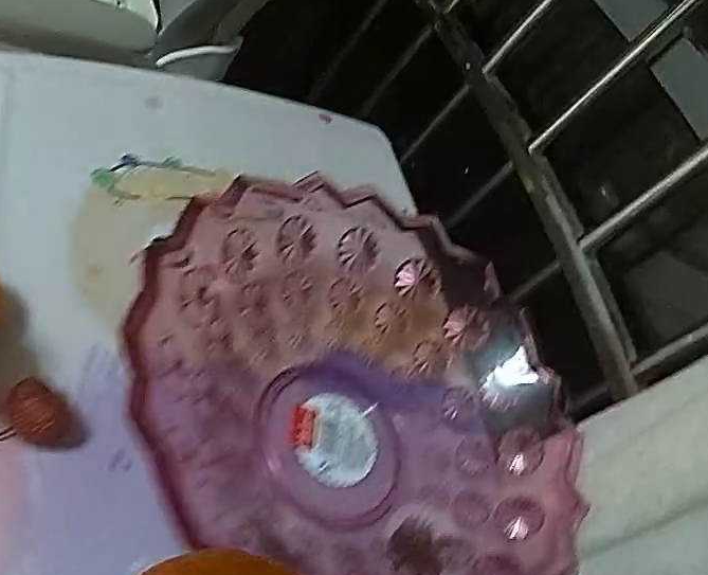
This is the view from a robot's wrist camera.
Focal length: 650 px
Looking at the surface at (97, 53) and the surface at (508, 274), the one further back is the surface at (508, 274).
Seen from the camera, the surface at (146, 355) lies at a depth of 25.5cm.
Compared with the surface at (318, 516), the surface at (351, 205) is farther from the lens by 6.3cm.
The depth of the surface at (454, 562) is 33.6cm.
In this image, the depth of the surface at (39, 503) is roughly 25.7cm.
